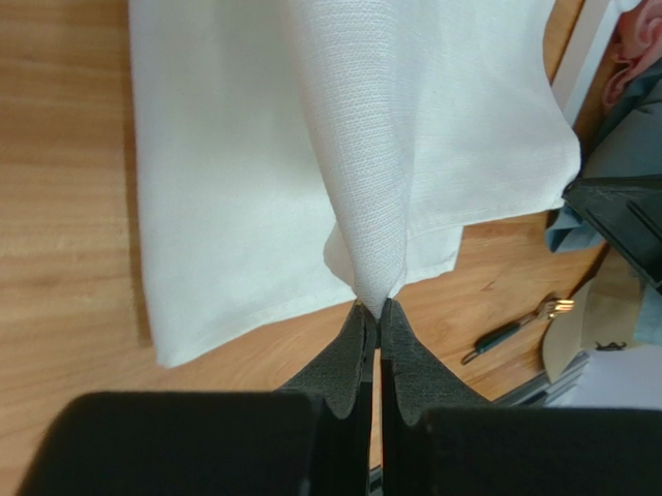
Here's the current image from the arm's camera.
Question: The spot at pixel (x=379, y=182) to the spot at pixel (x=437, y=148), how far in centimeters?
Answer: 13.6

Question: Which one is closer up, the spot at pixel (x=541, y=178) or the spot at pixel (x=210, y=210)?
Answer: spot at pixel (x=210, y=210)

Question: How far away from the viewer does the spot at pixel (x=437, y=148) sit in centimeters?
Answer: 24.9

